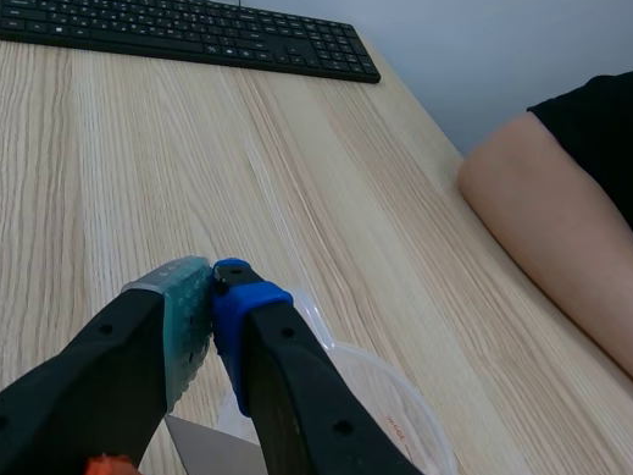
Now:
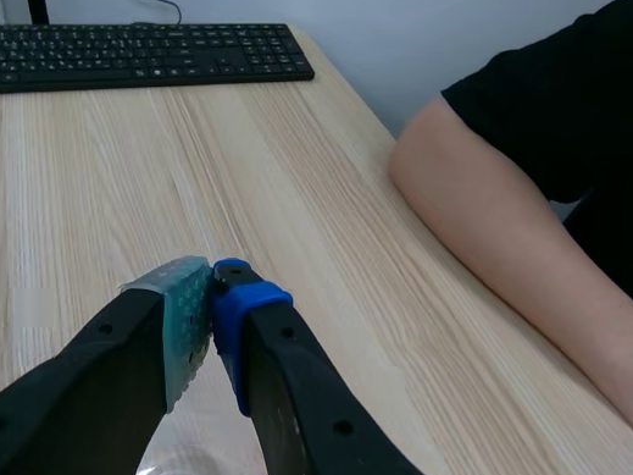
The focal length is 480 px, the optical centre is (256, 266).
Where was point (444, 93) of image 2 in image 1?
[532, 110]
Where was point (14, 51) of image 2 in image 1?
[85, 7]
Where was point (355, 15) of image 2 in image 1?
[421, 27]
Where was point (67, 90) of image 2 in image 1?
[137, 56]
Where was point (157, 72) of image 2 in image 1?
[229, 52]
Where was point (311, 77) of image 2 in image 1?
[377, 81]
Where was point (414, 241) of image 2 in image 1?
[486, 254]
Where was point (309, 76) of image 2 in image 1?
[375, 79]
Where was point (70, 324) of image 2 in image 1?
hidden
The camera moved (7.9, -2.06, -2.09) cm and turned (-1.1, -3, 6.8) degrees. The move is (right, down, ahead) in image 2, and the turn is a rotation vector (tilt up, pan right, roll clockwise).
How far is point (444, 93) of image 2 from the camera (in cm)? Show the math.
Match in image 1: (532, 110)
Lens distortion: small
Without the rotation = (532, 110) rotated by (1.1, 3, -6.8) degrees = (547, 60)
Disparity in x = 547 - 444 = 103 px
Pixels from centre = 547 - 256 = 291 px
Depth = (focal length * move right - pixels from centre * move ahead) / disparity = (480 * 7.9 - 291 * (-2.09)) / 103 = (3792 - (-608.19)) / 103 = 4400.19 / 103 = 42.7 cm
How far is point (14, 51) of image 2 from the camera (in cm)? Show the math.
Match in image 1: (85, 7)
Lens distortion: small
Without the rotation = (85, 7) rotated by (1.1, 3, -6.8) degrees = (82, 21)
Disparity in x = 82 - 14 = 68 px
Pixels from centre = 82 - 256 = -174 px
Depth = (focal length * move right - pixels from centre * move ahead) / disparity = (480 * 7.9 - (-174) * (-2.09)) / 68 = (3792 - 363.66) / 68 = 3428.34 / 68 = 50.4 cm
